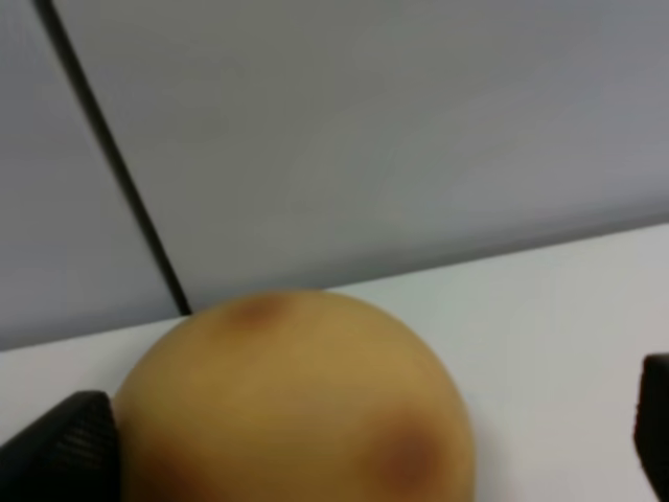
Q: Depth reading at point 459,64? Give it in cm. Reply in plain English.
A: From where the picture was taken, point 459,64 is about 21.7 centimeters away.
